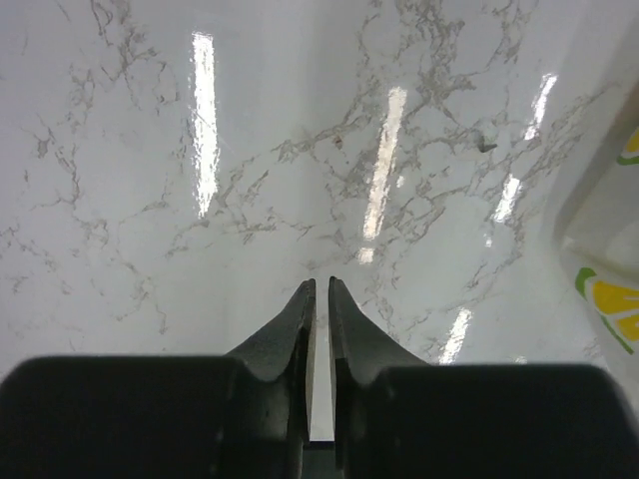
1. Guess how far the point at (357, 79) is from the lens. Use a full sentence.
The point at (357, 79) appears at a camera distance of 216 mm.
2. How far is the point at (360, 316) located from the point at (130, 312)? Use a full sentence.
Measured in 3D, the distance from the point at (360, 316) to the point at (130, 312) is 232 mm.
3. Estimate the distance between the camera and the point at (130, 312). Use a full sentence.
In camera coordinates, the point at (130, 312) has a depth of 282 mm.
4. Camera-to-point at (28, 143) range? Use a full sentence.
The point at (28, 143) appears at a camera distance of 216 mm.
